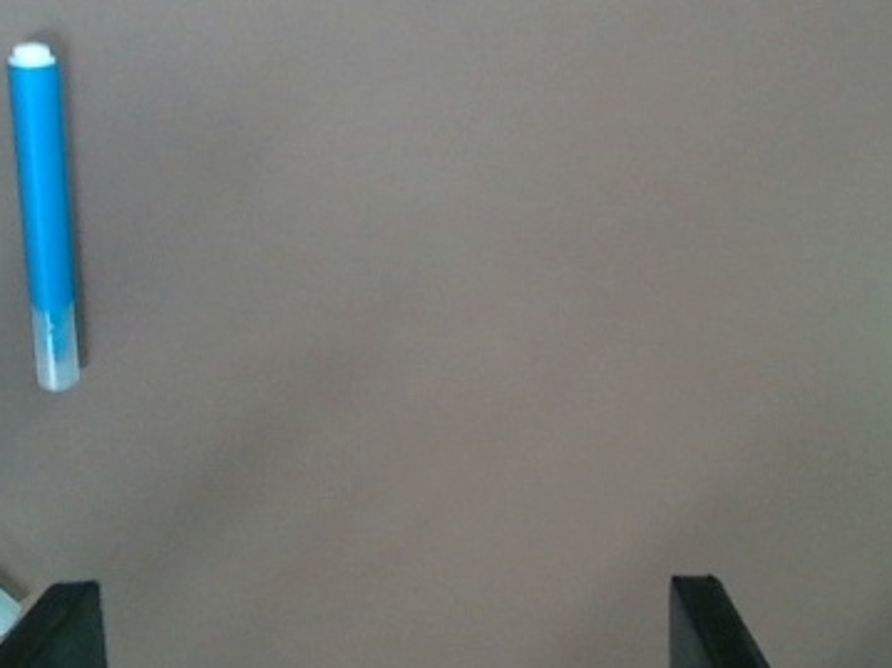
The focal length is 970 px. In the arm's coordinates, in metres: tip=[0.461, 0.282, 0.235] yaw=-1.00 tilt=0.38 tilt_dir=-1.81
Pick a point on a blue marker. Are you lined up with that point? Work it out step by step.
Blue marker: at (43, 204)
Where the gripper would land: (254, 178)
Offset right in the picture ≈ -0.077 m
Offset up in the picture ≈ 0.003 m
Picture right, in the arm's axes = (cos(yaw), sin(yaw)) = (cos(-1.00), sin(-1.00)) = (0.540, -0.841)
Picture up, in the arm's axes = (-sin(yaw), cos(yaw)) = (0.841, 0.540)
Move = offset right × picture right + offset up × picture up = -0.077 × (0.540, -0.841) + 0.003 × (0.841, 0.540) = (-0.039, 0.066) m
Target = tip + move = (0.461, 0.282) + (-0.039, 0.066) = (0.422, 0.348) m
Distance to move = √((-0.039)² + 0.066²) = 0.077 m
Lined up (within 0.02 m)? 0.077 ≥ 0.02, so no
